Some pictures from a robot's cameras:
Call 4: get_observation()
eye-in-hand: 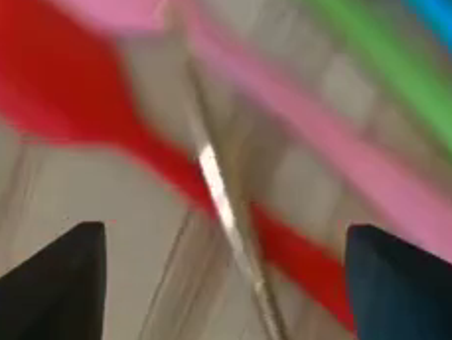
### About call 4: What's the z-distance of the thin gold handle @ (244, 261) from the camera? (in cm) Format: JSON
{"answer_cm": 20.6}

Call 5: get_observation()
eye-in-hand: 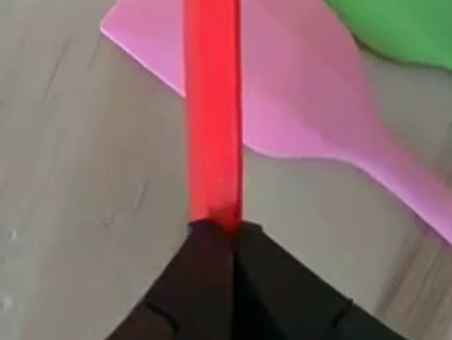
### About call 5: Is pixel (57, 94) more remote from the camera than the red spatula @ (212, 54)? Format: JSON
{"answer": true}

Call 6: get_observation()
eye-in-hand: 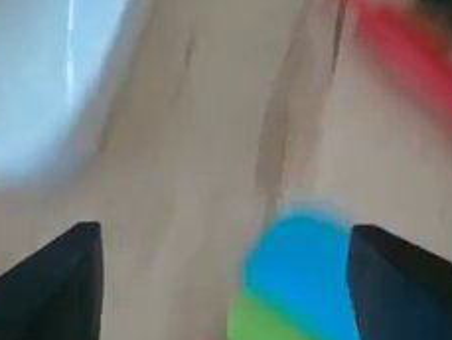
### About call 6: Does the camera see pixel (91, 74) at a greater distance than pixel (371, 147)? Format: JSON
{"answer": false}

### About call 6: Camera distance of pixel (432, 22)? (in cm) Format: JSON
{"answer_cm": 24.9}

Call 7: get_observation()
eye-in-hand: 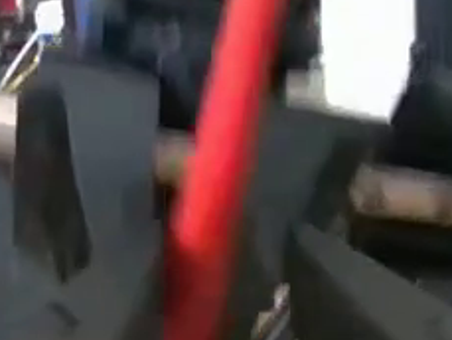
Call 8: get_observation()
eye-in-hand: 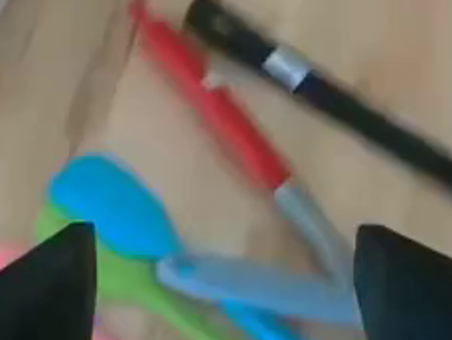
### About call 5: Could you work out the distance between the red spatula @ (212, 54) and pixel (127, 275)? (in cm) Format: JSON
{"answer_cm": 7.4}

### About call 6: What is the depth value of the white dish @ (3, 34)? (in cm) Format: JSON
{"answer_cm": 23.1}

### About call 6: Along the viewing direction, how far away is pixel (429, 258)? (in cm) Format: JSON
{"answer_cm": 9.3}

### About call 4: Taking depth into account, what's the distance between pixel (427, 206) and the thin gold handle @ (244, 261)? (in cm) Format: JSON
{"answer_cm": 6.0}

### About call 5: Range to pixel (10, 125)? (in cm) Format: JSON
{"answer_cm": 15.1}

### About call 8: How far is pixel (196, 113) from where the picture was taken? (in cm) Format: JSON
{"answer_cm": 35.6}

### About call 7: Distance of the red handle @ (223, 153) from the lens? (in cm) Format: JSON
{"answer_cm": 10.0}

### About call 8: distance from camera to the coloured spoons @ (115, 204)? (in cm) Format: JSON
{"answer_cm": 32.6}

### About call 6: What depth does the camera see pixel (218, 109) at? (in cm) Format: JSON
{"answer_cm": 24.1}

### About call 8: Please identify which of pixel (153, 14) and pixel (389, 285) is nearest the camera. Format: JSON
{"answer": "pixel (389, 285)"}

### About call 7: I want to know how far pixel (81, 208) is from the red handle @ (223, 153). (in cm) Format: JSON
{"answer_cm": 4.1}

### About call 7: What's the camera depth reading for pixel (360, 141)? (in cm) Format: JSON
{"answer_cm": 15.1}

